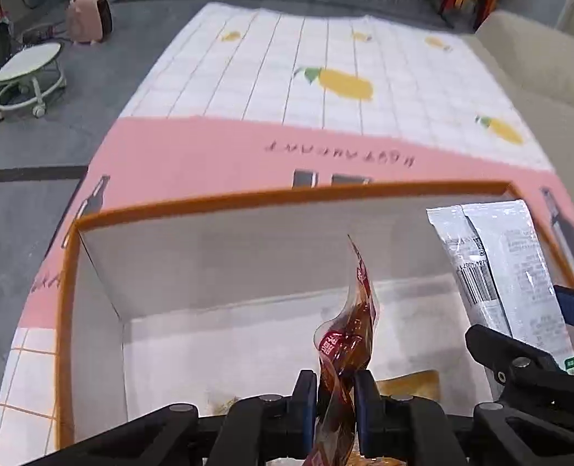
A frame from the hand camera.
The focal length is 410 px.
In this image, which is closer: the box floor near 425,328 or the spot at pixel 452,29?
The box floor near 425,328.
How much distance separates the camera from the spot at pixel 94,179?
15.7 in.
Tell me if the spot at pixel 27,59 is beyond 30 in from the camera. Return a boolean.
True
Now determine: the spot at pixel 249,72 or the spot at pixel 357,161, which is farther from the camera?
The spot at pixel 249,72.
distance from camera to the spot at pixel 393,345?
11.6 in.
